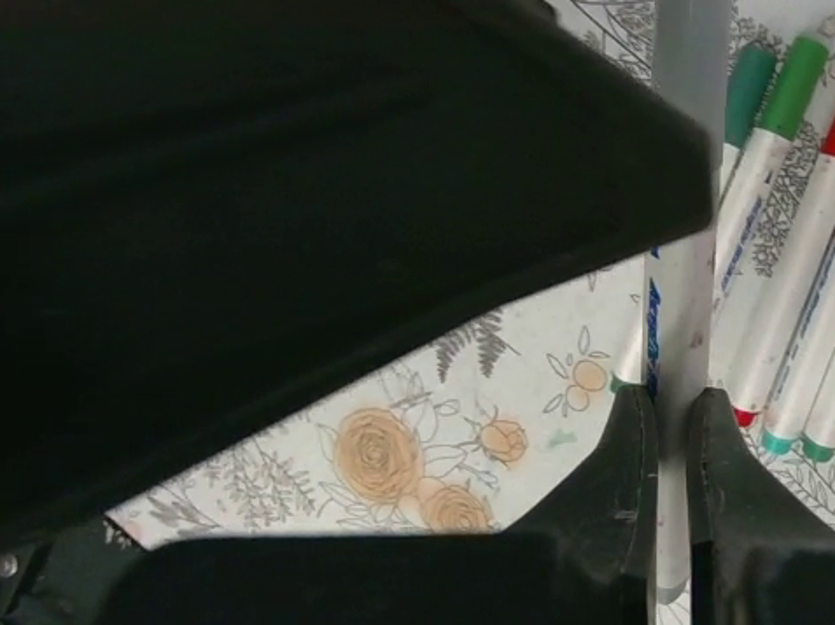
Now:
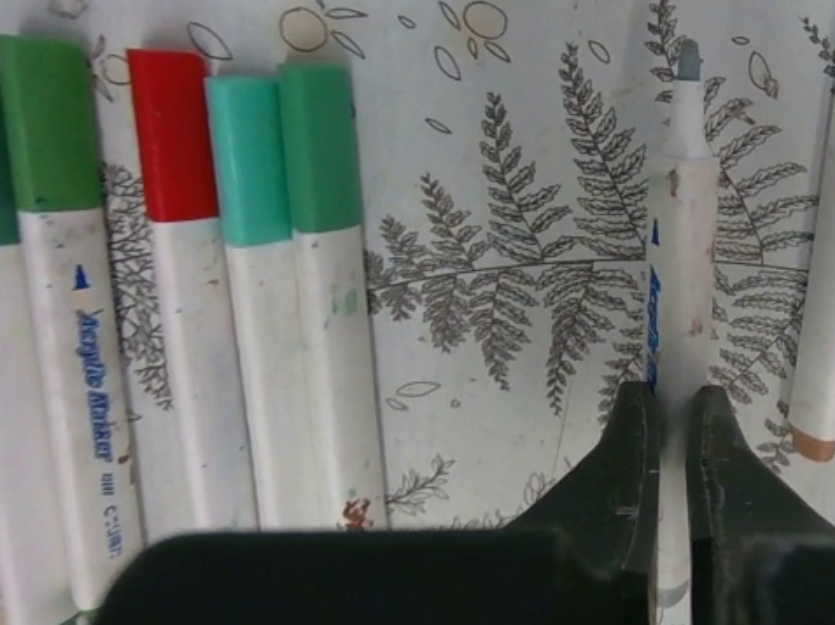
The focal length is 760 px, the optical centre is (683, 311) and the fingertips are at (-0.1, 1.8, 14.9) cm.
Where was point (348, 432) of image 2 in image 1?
out of view
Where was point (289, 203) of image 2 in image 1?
out of view
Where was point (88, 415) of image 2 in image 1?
[730, 259]
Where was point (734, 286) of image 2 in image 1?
out of view
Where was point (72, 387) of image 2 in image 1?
[735, 238]
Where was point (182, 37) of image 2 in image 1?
out of view
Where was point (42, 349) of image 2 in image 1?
[736, 209]
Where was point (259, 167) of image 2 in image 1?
out of view
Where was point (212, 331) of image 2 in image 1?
[825, 232]
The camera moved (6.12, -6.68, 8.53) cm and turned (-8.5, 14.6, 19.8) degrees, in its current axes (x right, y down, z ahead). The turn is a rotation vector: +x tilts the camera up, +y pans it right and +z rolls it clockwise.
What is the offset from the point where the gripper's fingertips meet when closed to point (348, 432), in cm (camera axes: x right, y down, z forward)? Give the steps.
Same point in image 1: out of view, so can't triangulate
Depth by eye: about 15.6 cm
Right of the camera = (x - centre x) * depth / focal length = (348 - 683) * 15.6 / 760 = -6.9 cm
Down from the camera = (y - centre y) * depth / focal length = (432 - 311) * 15.6 / 760 = 2.5 cm
From the fingertips = (right, down, depth) - fingertips = (-6.9, 2.5, 15.6) - (-0.1, 1.8, 14.9) = (-6.8, 0.7, 0.7) cm
Is that point where the fingertips would close? no
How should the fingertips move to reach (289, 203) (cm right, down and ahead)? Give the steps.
Same point in image 1: out of view, so can't triangulate
Depth by eye: about 14.2 cm
Right of the camera = (x - centre x) * depth / focal length = (289 - 683) * 14.2 / 760 = -7.4 cm
Down from the camera = (y - centre y) * depth / focal length = (203 - 311) * 14.2 / 760 = -2.0 cm
From the fingertips = (right, down, depth) - fingertips = (-7.4, -2.0, 14.2) - (-0.1, 1.8, 14.9) = (-7.3, -3.8, -0.7) cm
Is that point where the fingertips would close? no
